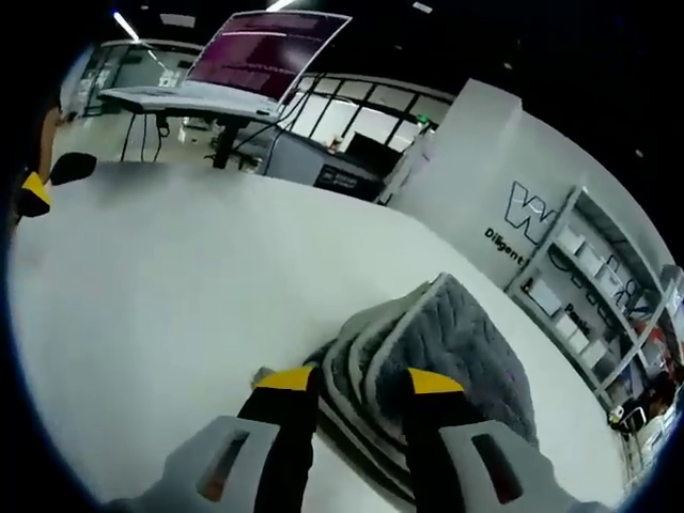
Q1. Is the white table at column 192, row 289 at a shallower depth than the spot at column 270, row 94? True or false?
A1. True.

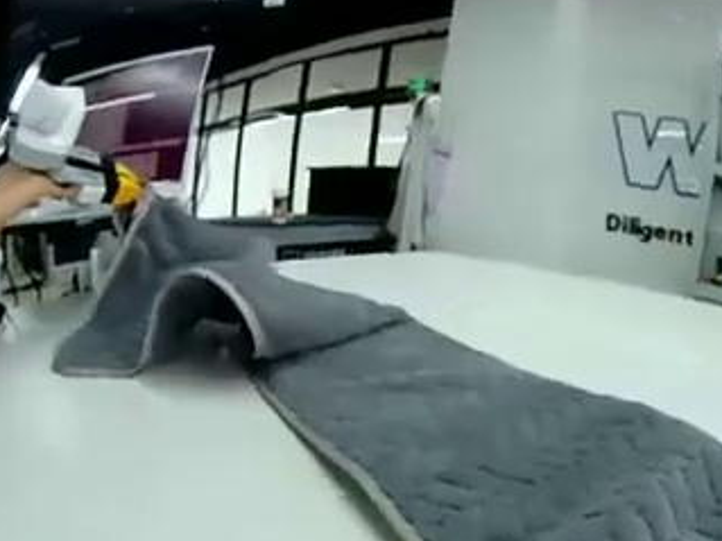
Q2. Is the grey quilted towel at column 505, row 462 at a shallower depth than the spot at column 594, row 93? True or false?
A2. True.

